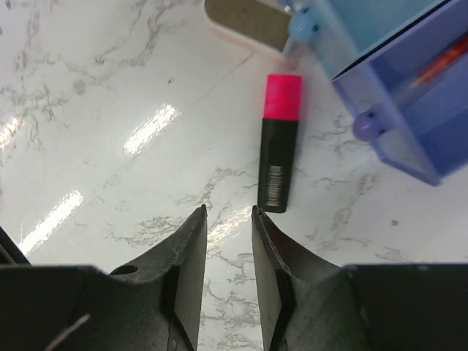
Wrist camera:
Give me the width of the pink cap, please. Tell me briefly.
The estimated width of the pink cap is 26 millimetres.
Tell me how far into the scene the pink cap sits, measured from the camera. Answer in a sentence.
The photo places the pink cap at a depth of 207 millimetres.
